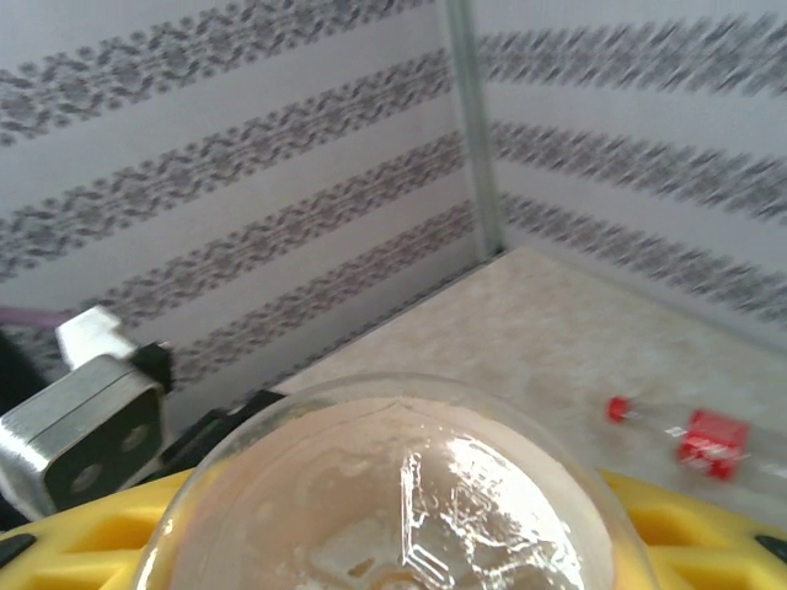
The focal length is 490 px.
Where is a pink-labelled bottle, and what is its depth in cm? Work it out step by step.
Pixel: (719, 445)
Opposite edges: (691, 467), (710, 410)
Apparent size = sqrt((710 - 691)**2 + (467 - 410)**2) = 60 px
True size ~ 6.0 cm
Depth = focal length * true size / apparent size = 490 * 6.0 / 60 = 49.0 cm
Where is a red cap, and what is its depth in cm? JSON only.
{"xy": [619, 406], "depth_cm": 53.2}
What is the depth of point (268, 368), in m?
0.826
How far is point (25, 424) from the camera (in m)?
0.137
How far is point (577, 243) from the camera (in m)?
0.800
